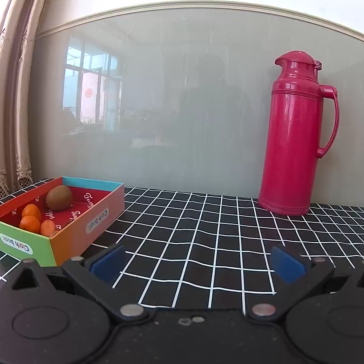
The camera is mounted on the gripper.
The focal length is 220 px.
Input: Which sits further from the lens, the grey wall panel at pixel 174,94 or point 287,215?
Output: The grey wall panel at pixel 174,94
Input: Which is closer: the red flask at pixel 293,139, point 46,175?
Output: The red flask at pixel 293,139
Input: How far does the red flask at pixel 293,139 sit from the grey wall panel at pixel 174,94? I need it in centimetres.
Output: ~33 centimeters
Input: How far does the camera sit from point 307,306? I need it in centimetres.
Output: ~5 centimeters
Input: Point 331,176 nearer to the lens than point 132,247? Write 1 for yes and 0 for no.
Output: 0
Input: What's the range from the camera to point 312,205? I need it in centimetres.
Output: ~53 centimeters
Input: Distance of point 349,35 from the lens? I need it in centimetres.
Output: ~42 centimeters
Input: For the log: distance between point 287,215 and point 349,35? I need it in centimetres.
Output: ~59 centimeters
